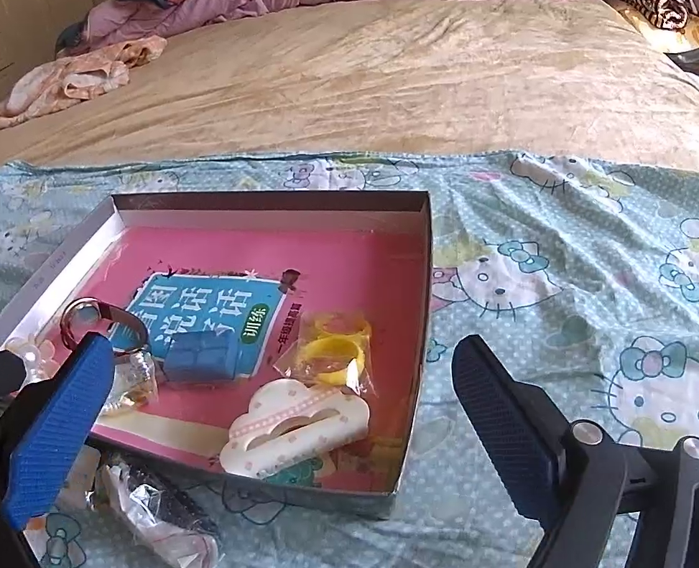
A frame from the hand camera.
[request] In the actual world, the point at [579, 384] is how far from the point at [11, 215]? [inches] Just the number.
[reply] 24.8
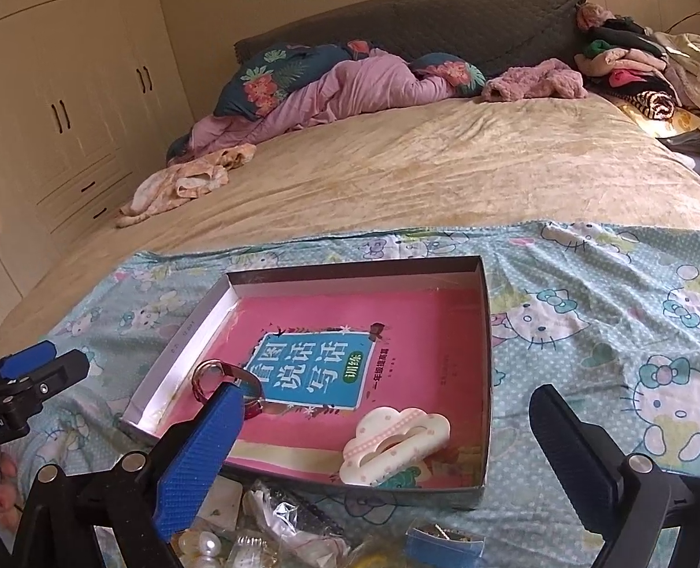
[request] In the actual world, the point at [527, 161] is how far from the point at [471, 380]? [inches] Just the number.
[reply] 20.6
